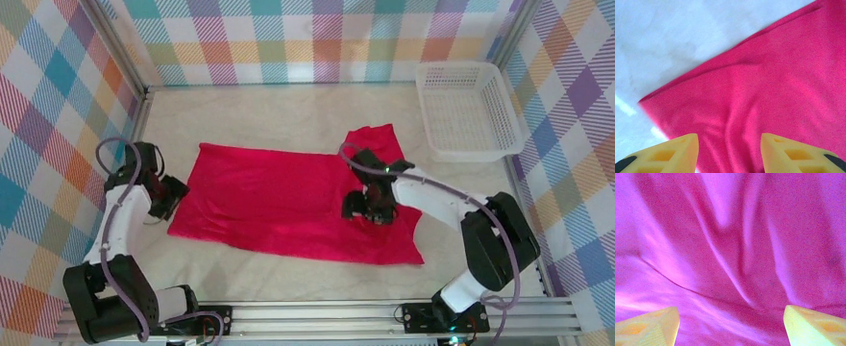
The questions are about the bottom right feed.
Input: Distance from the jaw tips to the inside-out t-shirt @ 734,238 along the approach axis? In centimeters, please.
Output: About 4.3cm.
